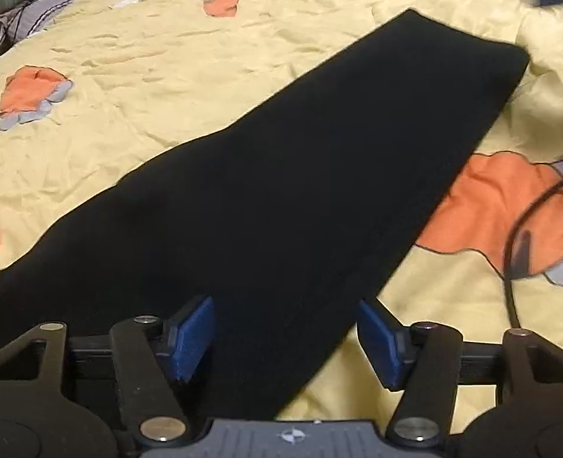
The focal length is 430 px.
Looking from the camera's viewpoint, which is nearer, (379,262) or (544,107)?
(379,262)

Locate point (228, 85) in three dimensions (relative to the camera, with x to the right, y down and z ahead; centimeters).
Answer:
(-4.3, -11.5, 33.3)

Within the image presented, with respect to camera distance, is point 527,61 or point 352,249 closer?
point 352,249

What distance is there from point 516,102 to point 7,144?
435 millimetres

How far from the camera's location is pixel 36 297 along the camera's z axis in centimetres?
19.0

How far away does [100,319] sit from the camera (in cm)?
17.8

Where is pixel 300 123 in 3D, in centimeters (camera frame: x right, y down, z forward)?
(1.2, -6.6, 26.7)

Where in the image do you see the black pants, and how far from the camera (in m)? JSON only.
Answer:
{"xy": [285, 173], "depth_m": 0.231}

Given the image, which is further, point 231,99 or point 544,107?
point 231,99

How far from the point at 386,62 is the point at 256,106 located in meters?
0.109

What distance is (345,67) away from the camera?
0.308m

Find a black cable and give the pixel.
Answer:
(508, 264)

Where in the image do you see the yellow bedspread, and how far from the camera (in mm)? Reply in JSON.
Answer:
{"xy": [158, 57], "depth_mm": 402}

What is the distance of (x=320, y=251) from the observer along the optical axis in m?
0.196

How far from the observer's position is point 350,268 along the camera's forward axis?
0.191 metres

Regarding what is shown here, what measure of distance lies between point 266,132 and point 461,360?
20.4cm

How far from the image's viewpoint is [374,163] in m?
0.236

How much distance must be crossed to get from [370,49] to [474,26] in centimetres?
12.1

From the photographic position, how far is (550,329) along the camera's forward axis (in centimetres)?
15.5

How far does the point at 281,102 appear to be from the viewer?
0.287 meters
